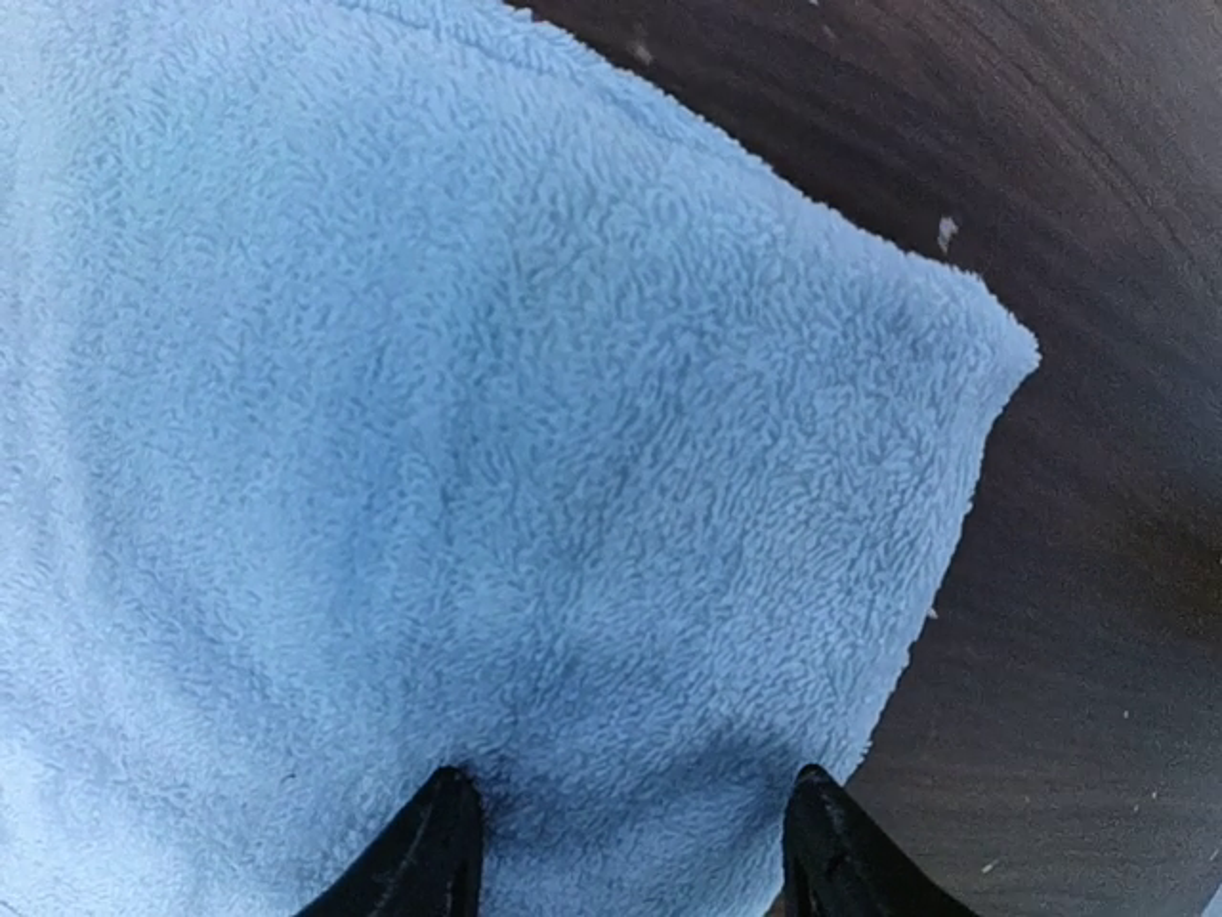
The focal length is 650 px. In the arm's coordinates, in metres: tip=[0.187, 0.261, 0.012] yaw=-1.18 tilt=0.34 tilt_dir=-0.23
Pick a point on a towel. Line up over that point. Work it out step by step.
Towel: pixel (461, 421)
Going straight down, the gripper lands at: (631, 801)
Error right in the image ≈ -0.021 m
Error up in the image ≈ 0.060 m
Image right, in the arm's axes = (cos(yaw), sin(yaw)) = (cos(-1.18), sin(-1.18)) = (0.381, -0.925)
Image up, in the arm's axes = (-sin(yaw), cos(yaw)) = (0.925, 0.381)
Move = error right × image right + error up × image up = -0.021 × (0.381, -0.925) + 0.060 × (0.925, 0.381) = (0.047, 0.042) m
Goal = tip + move = (0.187, 0.261) + (0.047, 0.042) = (0.234, 0.303) m
Distance to move = √(0.047² + 0.042²) = 0.063 m
Lined up before the move (within 0.02 m)? 0.063 ≥ 0.02, so no
